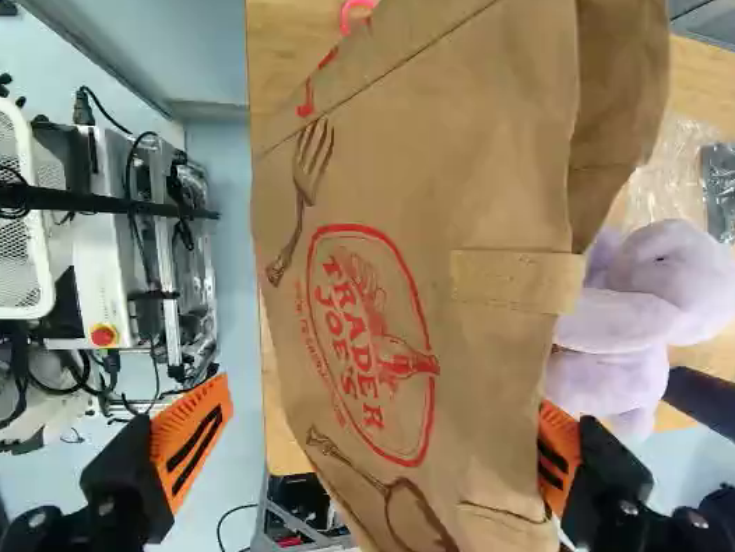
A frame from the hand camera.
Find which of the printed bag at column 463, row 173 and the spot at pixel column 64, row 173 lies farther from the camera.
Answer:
The spot at pixel column 64, row 173.
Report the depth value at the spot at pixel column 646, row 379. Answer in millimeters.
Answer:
380 mm.
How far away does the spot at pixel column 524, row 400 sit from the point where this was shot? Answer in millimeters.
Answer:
128 mm.
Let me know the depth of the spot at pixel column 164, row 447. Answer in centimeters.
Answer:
11.7 cm.
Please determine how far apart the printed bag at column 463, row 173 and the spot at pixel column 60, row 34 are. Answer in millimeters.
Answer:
714 mm.
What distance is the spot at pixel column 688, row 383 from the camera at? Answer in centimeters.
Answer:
52.3 cm.
